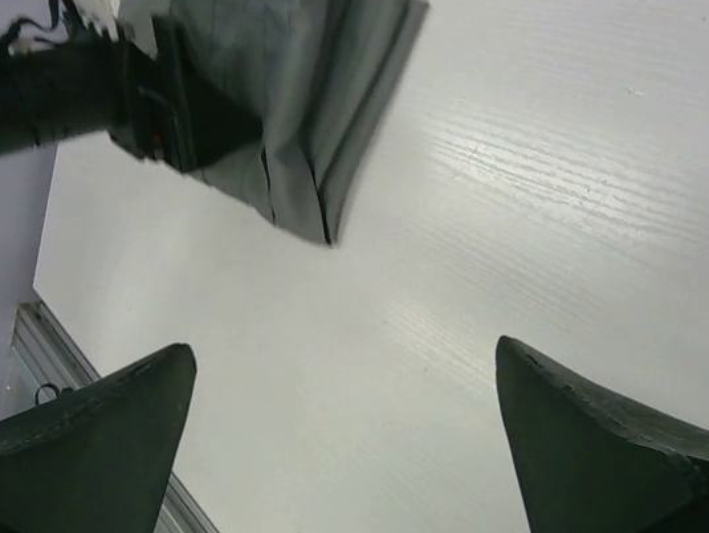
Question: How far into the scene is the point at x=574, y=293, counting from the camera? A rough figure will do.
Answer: 28 cm

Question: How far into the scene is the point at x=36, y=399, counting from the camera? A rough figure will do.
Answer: 73 cm

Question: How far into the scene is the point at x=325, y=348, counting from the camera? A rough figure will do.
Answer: 39 cm

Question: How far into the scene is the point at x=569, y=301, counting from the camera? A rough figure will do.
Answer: 28 cm

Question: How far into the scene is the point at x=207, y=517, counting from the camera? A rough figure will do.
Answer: 48 cm

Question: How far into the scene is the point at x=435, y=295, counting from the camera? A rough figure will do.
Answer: 33 cm

